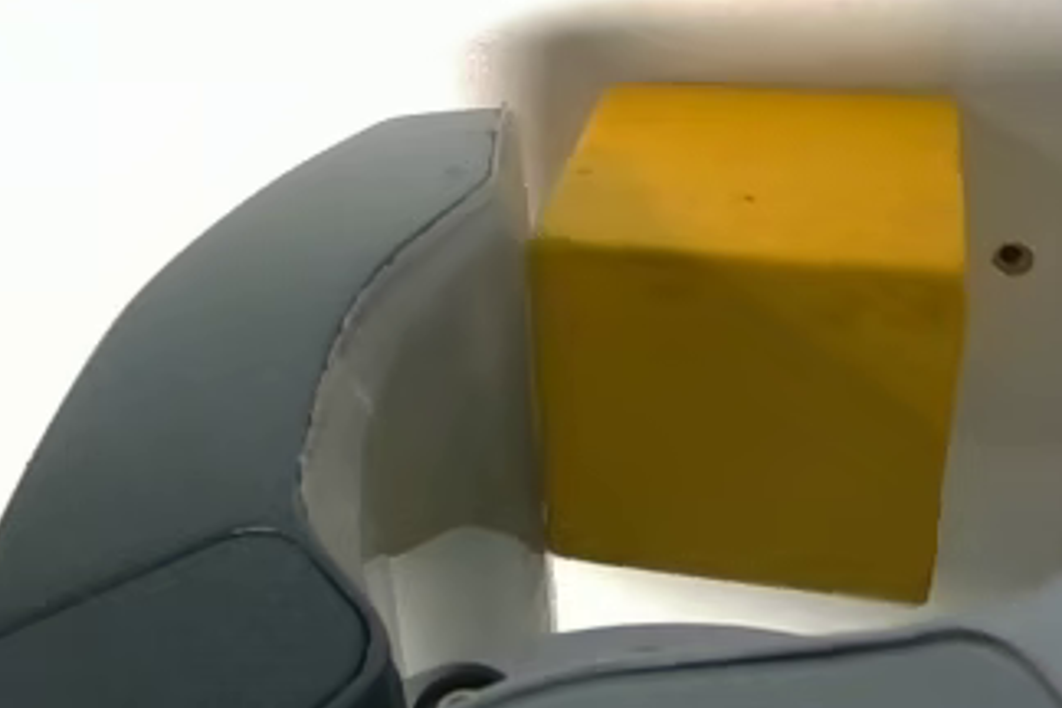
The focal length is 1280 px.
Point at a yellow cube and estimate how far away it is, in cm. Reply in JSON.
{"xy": [748, 254], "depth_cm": 11.4}
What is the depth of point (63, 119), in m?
0.179
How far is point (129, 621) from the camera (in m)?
0.071
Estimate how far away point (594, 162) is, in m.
0.131
